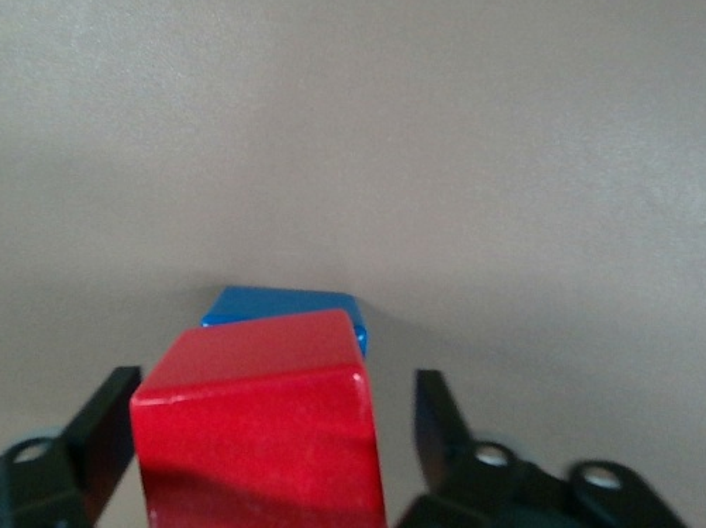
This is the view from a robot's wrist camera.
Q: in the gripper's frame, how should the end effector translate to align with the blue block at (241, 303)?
left 1.6 cm, up 1.9 cm
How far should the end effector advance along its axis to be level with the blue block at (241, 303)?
~2.6 cm
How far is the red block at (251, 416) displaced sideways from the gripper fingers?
left 0.4 cm
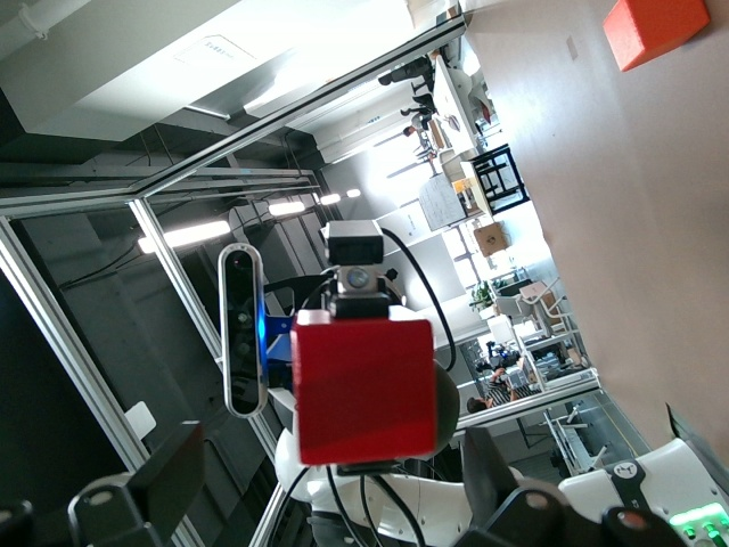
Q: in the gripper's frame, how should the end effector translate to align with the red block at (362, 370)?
right 0.9 cm, up 2.2 cm
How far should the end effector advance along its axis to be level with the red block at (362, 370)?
~0.8 cm
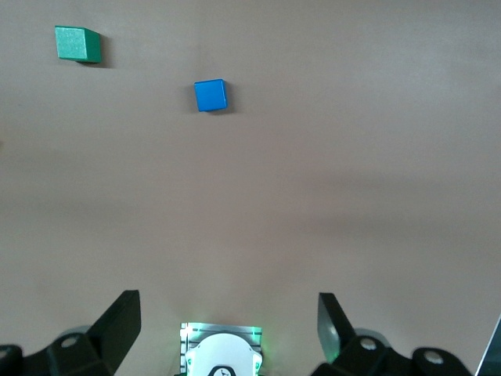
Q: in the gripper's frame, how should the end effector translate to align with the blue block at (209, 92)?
left 6.0 cm, up 18.4 cm
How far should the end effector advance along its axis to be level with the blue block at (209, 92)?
~38.2 cm
